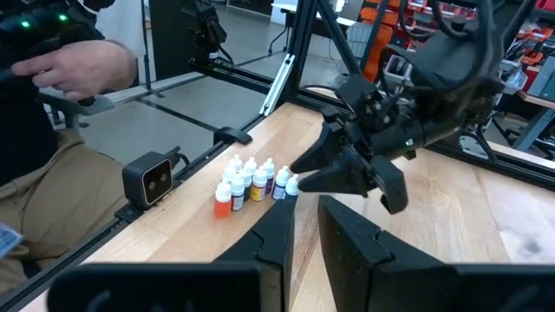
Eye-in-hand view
Input: How far is the white cap @ (x=236, y=163) laterally from where the fingertips are?
Options: right: 6.4 cm | left: 6.4 cm
Output: left: 6.4 cm
Input: How far must you still advance to be level with the white cap @ (x=236, y=163)?
Options: 12.7 cm | 22.9 cm | 7.1 cm | 4.0 cm
Output: 22.9 cm
